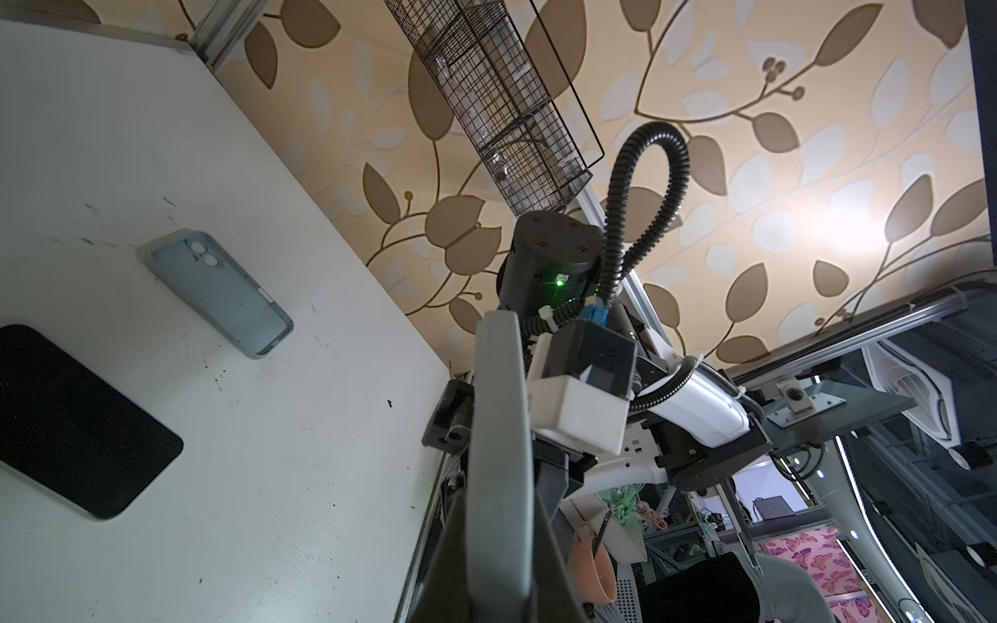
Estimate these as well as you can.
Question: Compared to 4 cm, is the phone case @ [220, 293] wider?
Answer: yep

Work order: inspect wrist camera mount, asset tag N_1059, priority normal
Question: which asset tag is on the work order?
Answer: N_1059

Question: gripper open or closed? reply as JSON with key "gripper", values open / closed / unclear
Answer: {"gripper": "unclear"}

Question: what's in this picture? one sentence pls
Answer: A white table with a light blue-grey phone case and a dark phone-like slab on it, next to a robot arm, a black wire basket and leaf-patterned wallpaper.

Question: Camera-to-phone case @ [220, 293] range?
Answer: 40.4 cm

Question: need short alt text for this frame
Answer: Wrist-camera view of a robot arm beside a white tabletop.

